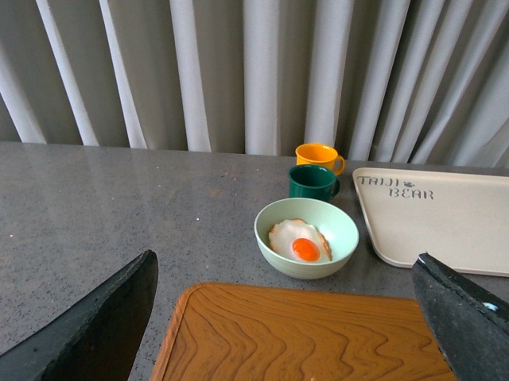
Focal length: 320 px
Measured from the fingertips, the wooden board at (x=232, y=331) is 24.7 cm away.
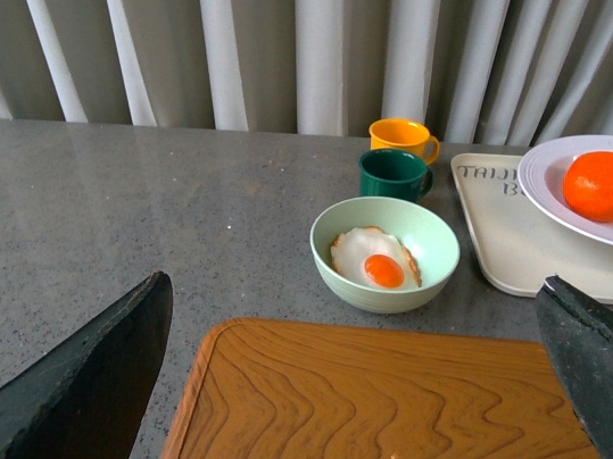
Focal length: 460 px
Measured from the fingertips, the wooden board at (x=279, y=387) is 24.8 cm away.
